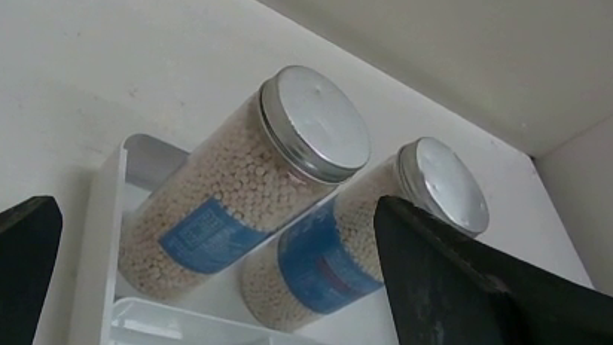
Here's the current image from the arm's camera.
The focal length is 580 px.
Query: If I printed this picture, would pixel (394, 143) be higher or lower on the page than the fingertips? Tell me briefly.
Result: Pixel (394, 143) is higher in the picture.
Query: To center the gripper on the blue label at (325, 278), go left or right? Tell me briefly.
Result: Confirmed: right.
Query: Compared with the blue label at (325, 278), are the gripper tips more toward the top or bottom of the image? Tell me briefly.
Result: The gripper tips are closer to the top edge than the blue label at (325, 278).
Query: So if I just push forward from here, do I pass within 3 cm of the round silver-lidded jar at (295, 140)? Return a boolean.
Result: False
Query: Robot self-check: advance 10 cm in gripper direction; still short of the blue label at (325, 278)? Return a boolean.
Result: False
